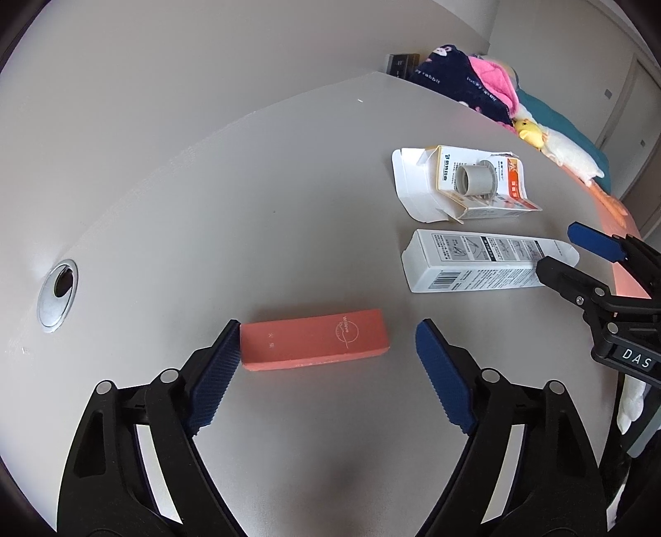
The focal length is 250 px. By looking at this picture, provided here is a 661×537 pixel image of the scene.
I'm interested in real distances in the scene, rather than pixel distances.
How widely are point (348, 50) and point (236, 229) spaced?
0.351 m

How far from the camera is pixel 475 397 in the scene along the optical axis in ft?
0.206

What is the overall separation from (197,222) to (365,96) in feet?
0.944

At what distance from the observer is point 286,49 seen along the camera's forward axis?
0.215m

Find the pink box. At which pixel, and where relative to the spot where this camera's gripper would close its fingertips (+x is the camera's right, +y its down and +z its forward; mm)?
(314, 345), offset (-7, 0, -27)

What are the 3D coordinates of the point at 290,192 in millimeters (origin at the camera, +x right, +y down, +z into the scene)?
(-30, -52, 179)

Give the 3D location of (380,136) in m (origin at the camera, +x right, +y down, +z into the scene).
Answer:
(0.050, -0.131, 0.237)

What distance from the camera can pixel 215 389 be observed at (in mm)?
77

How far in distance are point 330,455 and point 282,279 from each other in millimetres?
97

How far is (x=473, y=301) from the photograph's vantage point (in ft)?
0.470

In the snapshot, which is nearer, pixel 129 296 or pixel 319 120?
pixel 129 296

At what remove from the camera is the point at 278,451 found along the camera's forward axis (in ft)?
0.304

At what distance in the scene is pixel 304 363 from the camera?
4.12 inches

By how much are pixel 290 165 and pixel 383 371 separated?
16.6 cm

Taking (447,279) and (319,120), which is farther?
(319,120)

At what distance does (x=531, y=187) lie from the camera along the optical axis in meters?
0.230

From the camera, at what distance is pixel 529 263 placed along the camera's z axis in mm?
130

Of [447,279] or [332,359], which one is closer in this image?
[332,359]
